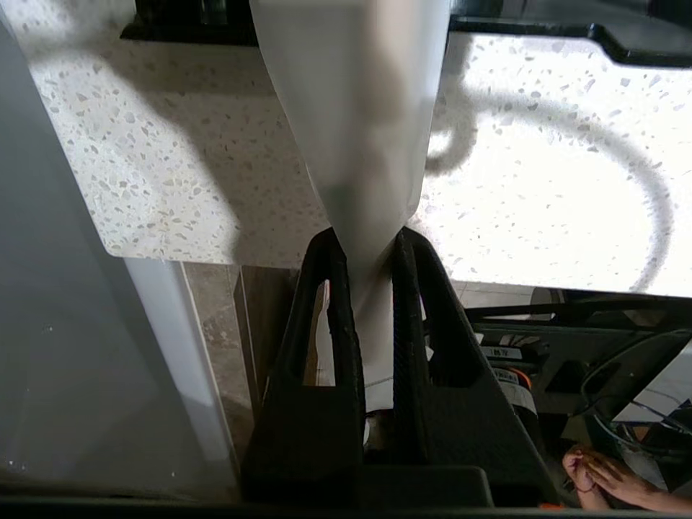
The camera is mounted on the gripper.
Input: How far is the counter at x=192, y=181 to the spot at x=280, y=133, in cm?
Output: 5.1 centimetres
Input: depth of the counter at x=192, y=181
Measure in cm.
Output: 21.6 centimetres
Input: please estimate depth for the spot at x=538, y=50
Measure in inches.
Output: 6.7 inches
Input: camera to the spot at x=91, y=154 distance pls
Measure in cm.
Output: 20.7 centimetres
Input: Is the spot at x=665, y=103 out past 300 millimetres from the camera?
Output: No
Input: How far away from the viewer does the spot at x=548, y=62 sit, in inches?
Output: 6.8 inches
